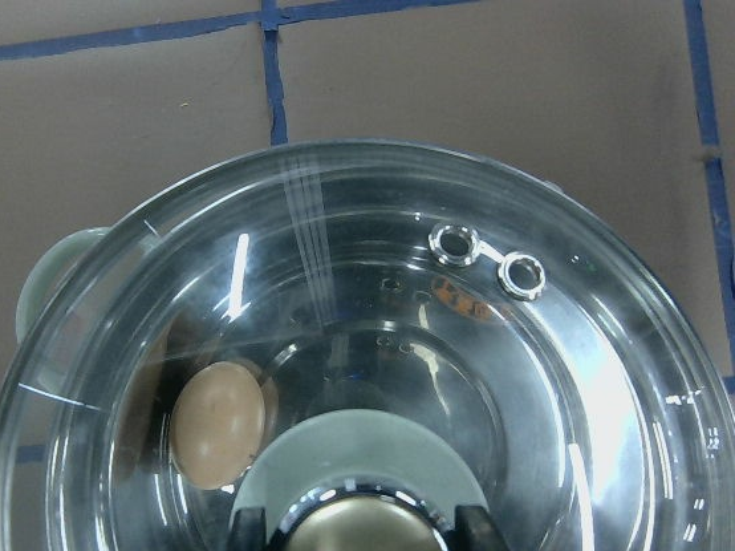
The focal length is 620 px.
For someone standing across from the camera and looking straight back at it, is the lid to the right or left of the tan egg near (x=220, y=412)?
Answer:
left
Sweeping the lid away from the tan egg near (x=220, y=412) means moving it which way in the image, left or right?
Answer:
right
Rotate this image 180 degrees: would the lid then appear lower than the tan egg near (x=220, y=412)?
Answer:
yes
